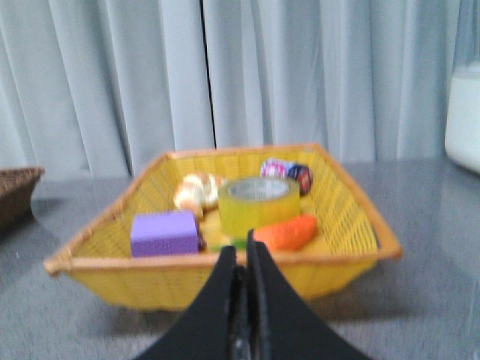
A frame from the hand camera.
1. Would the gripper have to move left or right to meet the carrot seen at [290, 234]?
right
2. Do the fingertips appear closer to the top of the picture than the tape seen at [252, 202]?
no
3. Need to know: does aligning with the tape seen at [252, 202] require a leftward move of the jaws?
no
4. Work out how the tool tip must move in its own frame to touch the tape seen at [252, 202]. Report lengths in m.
0.013 meters to the right / 0.122 meters down / 0.309 meters forward
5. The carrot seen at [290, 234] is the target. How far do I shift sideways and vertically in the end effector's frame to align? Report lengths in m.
0.052 meters to the right / 0.131 meters down
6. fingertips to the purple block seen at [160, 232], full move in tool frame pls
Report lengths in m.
0.076 meters to the left / 0.104 meters down / 0.204 meters forward
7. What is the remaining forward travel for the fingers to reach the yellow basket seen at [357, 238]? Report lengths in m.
0.216 meters
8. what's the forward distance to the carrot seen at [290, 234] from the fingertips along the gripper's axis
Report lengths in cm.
24.9 centimeters
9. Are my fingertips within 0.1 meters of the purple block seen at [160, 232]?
no
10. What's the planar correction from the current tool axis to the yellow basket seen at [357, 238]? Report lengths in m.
0.111 meters to the right / 0.115 meters down
